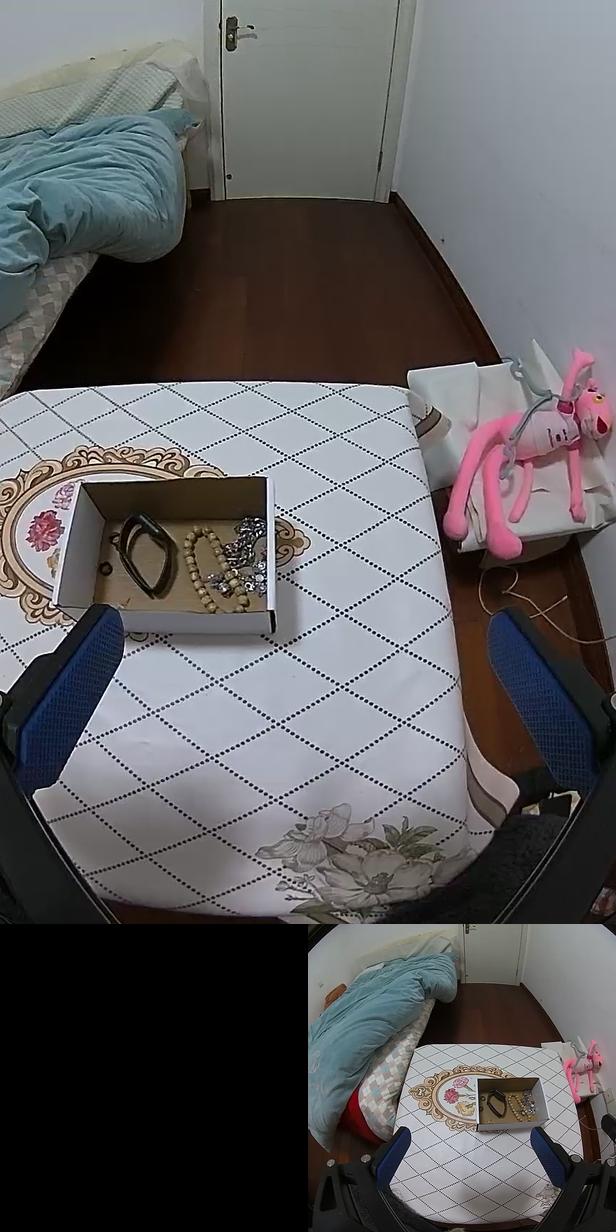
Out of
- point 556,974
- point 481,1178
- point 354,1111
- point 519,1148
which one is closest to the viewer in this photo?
point 481,1178

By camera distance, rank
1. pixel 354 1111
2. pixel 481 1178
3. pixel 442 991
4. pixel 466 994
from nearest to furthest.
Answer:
pixel 481 1178, pixel 354 1111, pixel 442 991, pixel 466 994

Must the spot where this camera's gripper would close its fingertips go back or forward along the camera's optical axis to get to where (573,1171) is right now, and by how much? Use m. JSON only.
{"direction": "back", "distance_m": 0.080}

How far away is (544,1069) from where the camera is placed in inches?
17.83

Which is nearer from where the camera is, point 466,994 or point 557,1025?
point 557,1025

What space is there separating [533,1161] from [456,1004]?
164.5 centimetres

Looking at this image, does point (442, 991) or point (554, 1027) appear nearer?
point (442, 991)

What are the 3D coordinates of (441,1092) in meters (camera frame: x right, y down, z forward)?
(-0.061, 0.042, 0.429)

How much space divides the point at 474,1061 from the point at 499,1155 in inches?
11.94

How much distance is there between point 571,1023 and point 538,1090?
98.5 cm

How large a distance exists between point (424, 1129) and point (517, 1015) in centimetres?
146.4

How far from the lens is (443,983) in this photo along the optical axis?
77.6 centimetres

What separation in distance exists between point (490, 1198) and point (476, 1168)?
0.09 meters

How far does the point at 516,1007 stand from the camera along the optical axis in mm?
1465

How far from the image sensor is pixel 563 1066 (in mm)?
728

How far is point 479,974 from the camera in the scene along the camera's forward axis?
177.9cm

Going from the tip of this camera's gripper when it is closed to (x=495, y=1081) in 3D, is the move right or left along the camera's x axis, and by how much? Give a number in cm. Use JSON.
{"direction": "right", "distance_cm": 8.0}

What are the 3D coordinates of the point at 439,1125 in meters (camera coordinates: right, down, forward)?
(-0.060, 0.126, 0.374)

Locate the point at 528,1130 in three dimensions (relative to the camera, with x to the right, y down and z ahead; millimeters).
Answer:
(180, 141, 347)

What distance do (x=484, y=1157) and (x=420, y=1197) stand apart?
202mm

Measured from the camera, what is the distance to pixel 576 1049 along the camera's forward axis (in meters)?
0.76

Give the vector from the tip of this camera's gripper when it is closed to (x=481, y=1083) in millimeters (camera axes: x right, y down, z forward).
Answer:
(45, -26, 250)

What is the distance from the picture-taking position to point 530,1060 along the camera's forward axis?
1.565 ft

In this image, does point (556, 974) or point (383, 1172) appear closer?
point (383, 1172)

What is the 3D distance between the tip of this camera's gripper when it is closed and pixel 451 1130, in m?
0.26

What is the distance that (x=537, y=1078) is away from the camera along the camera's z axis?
356 millimetres

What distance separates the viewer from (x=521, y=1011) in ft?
4.68
